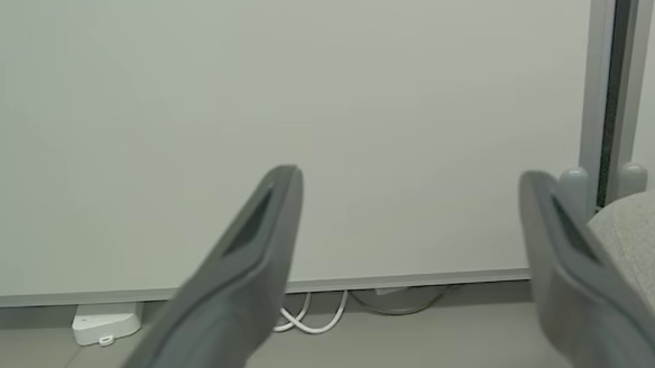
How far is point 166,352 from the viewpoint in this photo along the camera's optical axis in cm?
7.3

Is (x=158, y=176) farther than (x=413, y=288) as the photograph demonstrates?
No

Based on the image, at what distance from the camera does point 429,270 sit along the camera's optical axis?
79.8 centimetres

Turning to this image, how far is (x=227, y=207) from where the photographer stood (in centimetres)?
78.7

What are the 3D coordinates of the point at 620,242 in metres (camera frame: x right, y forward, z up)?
(0.225, 0.397, -0.046)

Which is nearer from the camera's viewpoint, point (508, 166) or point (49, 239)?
point (508, 166)

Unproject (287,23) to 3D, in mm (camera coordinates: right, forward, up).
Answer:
(-47, 659, 193)

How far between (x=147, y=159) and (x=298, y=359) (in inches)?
13.63

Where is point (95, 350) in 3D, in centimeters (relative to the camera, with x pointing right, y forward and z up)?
(-34.3, 89.3, -24.9)

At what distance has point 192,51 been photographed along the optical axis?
69.1 centimetres

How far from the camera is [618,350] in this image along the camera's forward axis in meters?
0.065

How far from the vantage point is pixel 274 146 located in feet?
2.417

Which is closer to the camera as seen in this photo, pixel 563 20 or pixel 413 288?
pixel 563 20

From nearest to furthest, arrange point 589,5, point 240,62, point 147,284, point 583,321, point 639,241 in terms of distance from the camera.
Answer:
point 583,321 < point 639,241 < point 589,5 < point 240,62 < point 147,284

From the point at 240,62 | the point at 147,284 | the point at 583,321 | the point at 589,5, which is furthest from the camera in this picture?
the point at 147,284

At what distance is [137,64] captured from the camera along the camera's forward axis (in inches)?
27.87

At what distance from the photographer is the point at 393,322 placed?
84.5cm

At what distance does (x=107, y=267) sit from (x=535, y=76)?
0.663 metres

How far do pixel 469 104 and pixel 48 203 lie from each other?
23.25 inches

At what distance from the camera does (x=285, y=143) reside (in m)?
0.732

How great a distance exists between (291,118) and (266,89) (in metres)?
0.048

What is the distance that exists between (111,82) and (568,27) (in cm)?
56.6

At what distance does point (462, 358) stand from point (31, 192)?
63.5cm
